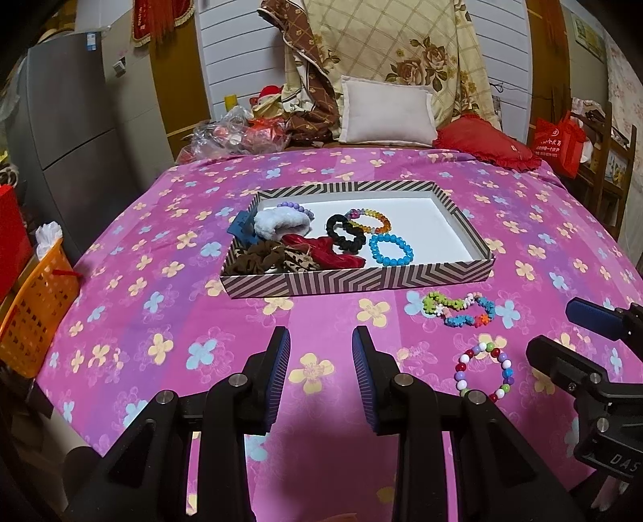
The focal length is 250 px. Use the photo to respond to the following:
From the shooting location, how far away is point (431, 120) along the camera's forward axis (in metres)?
0.831

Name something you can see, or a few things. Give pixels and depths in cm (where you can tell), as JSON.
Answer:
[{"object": "brown scrunchie", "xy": [257, 255], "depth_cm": 29.1}, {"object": "red cushion", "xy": [488, 141], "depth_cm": 63.0}, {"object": "black scrunchie", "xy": [346, 235], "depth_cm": 35.8}, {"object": "orange basket", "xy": [36, 309]}, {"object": "white pillow", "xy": [388, 111], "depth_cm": 82.9}, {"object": "blue bead bracelet", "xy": [391, 249]}]

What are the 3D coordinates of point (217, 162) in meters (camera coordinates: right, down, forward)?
(-0.375, -0.386, 0.769)

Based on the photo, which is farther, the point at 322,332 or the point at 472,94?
the point at 472,94

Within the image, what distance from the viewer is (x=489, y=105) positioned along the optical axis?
72.8cm

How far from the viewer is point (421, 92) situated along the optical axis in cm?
84.2

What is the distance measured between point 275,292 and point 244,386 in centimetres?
20.6

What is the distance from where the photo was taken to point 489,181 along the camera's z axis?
0.502 metres

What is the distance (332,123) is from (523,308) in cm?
91.9

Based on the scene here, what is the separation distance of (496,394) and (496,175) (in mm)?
633

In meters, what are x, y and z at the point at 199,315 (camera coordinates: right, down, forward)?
(-0.150, 0.056, 0.274)

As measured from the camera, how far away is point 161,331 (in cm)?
25.6

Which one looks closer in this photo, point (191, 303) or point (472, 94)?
point (191, 303)

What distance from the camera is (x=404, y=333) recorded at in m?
0.234

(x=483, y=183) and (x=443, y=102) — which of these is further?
(x=443, y=102)

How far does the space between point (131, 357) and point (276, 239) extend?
25.2cm

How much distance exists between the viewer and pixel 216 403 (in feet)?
0.208

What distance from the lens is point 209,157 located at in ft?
2.597
